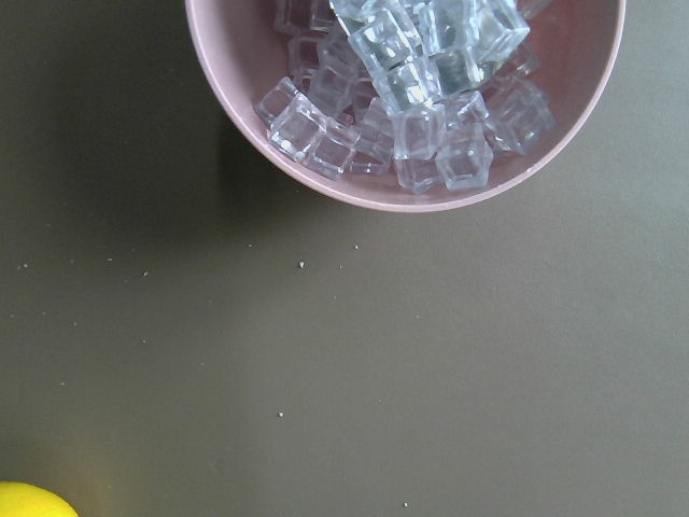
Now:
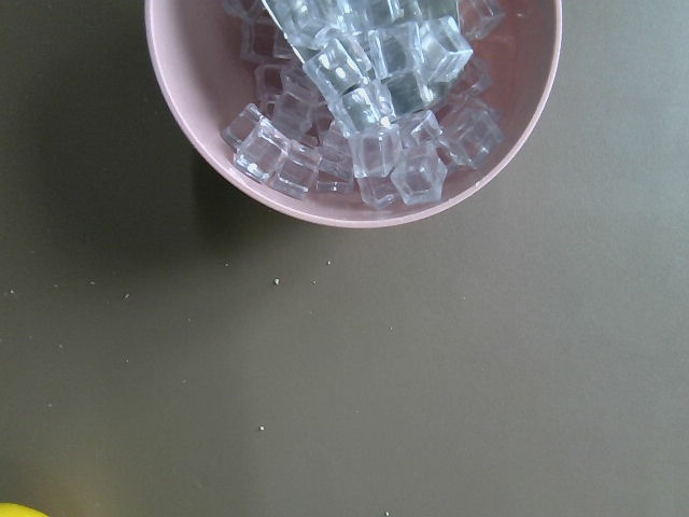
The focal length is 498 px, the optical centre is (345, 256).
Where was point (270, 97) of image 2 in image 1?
[305, 72]
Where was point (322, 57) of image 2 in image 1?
[368, 30]
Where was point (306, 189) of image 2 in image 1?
[340, 169]
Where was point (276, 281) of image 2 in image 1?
[300, 264]
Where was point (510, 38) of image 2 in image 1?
[563, 18]
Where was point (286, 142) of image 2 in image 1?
[324, 119]
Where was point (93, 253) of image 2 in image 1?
[111, 229]
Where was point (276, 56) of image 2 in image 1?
[312, 28]
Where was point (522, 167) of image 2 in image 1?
[560, 156]
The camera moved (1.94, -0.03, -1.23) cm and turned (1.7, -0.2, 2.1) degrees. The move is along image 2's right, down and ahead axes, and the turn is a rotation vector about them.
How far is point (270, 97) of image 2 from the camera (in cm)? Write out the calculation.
Same point in image 1: (305, 72)
Lens distortion: small
Without the rotation = (305, 72) rotated by (-1.7, 0.2, -2.1) degrees = (301, 90)
Shift in x = 301 - 270 = 31 px
Pixels from centre = 301 - 345 = -44 px
Depth = (focal length * move right - pixels from centre * move ahead) / shift = (498 * 1.94 - (-44) * (-1.23)) / 31 = (966.12 - 54.12) / 31 = 912 / 31 = 29.4 cm
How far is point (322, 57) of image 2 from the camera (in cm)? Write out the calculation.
Same point in image 1: (368, 30)
Lens distortion: small
Without the rotation = (368, 30) rotated by (-1.7, 0.2, -2.1) degrees = (362, 47)
Shift in x = 362 - 322 = 40 px
Pixels from centre = 362 - 345 = 17 px
Depth = (focal length * move right - pixels from centre * move ahead) / shift = (498 * 1.94 - 17 * (-1.23)) / 40 = (966.12 - (-20.91)) / 40 = 987.03 / 40 = 24.7 cm
